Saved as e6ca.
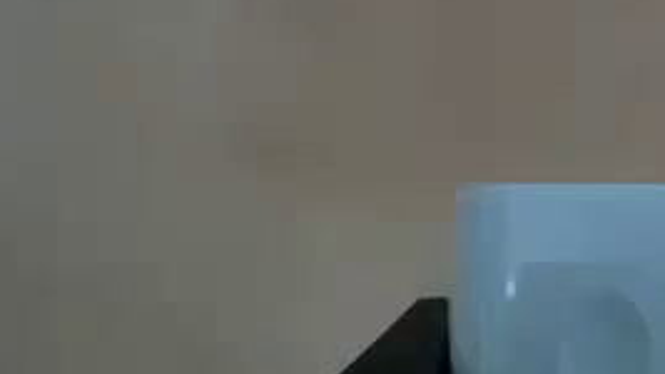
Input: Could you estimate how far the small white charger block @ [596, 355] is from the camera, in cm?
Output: 7.7 cm
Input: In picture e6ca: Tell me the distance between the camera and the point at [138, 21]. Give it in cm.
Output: 20.2 cm
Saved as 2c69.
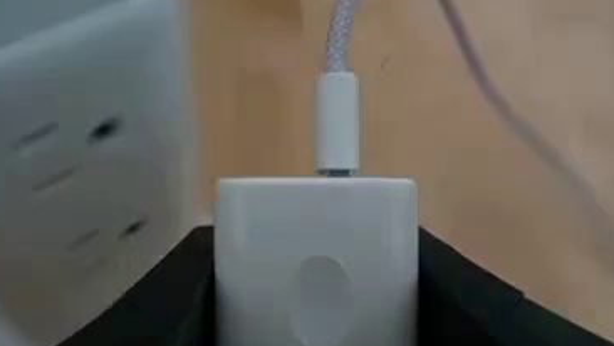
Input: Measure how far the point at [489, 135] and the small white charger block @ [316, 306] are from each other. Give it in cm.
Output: 21.7 cm
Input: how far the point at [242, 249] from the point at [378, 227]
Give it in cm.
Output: 2.1 cm
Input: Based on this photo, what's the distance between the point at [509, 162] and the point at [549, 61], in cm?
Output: 8.3 cm
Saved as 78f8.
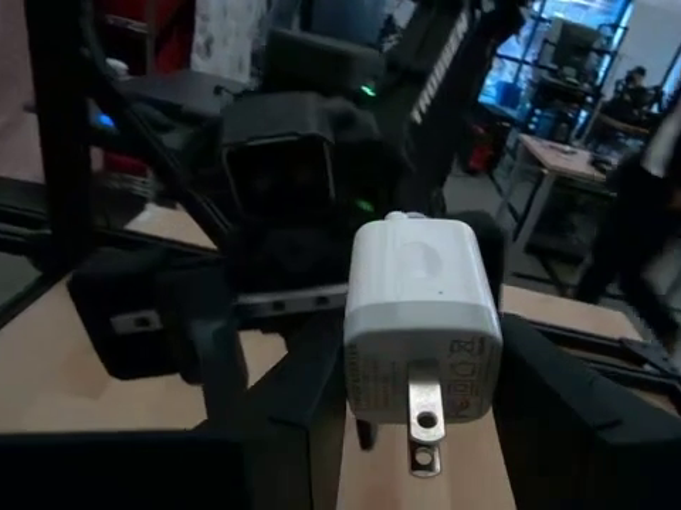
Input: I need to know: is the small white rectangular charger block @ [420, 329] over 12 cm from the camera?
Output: no
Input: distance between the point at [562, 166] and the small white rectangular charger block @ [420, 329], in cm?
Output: 243.8 cm
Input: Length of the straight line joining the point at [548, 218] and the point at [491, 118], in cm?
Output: 171.9 cm
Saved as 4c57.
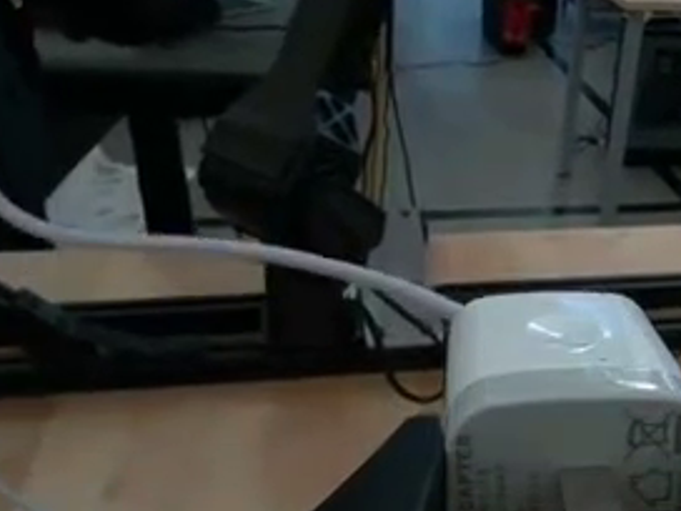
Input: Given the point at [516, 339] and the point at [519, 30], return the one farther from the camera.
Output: the point at [519, 30]
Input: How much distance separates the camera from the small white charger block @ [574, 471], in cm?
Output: 8.6 cm
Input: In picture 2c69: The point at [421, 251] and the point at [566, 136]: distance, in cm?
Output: 22.1 cm
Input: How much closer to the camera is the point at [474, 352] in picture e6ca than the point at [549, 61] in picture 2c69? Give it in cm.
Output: 23.2 cm
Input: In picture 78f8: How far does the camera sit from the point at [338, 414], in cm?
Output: 7.9 cm
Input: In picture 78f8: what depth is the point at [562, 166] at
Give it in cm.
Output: 221.4 cm
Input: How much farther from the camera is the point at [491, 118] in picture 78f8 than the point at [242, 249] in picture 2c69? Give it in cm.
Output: 417.7 cm
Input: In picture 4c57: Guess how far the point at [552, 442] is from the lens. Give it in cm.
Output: 8.7 cm
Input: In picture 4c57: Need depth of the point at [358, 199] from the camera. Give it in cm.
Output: 48.3 cm
